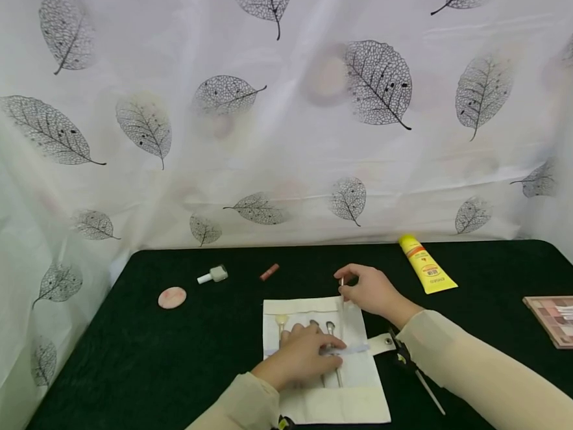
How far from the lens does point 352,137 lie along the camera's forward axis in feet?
1.82

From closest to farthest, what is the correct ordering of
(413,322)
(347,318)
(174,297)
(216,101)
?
(413,322) < (216,101) < (347,318) < (174,297)

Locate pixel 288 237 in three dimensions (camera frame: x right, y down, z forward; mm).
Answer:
(5, 58, 728)

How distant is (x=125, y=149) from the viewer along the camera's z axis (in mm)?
577

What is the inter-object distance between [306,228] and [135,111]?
43.1 cm

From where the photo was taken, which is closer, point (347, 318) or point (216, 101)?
point (216, 101)

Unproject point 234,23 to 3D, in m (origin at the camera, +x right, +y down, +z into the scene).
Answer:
(-0.075, -0.304, 0.435)

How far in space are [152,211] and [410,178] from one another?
0.56m

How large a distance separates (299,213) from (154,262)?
1.310ft

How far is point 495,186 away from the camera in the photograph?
0.65 metres

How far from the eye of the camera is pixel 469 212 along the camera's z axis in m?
0.67

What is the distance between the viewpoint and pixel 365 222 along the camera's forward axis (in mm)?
678

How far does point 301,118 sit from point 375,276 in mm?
325

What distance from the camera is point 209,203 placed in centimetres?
66.0

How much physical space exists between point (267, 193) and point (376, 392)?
0.42m

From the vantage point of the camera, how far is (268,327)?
0.59 m

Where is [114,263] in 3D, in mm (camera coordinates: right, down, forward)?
(-438, 137, 752)

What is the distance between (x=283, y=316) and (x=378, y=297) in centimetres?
20.2

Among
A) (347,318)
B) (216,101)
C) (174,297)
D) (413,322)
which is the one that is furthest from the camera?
(174,297)

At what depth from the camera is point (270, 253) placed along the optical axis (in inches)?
30.06

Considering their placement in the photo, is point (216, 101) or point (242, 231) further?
point (242, 231)

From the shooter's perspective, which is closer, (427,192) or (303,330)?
(303,330)

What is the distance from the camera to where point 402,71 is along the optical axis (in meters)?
0.49
